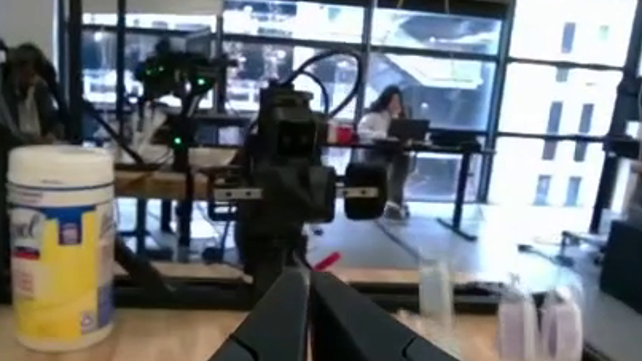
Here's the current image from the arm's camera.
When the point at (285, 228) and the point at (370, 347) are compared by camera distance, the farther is the point at (285, 228).
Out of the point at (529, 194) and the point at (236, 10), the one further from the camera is the point at (529, 194).
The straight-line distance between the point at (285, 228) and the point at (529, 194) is 5.12 m.
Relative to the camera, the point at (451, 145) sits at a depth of 4.67 m.
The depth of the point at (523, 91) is 5.16 m.
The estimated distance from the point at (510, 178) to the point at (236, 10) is 3.06 m.
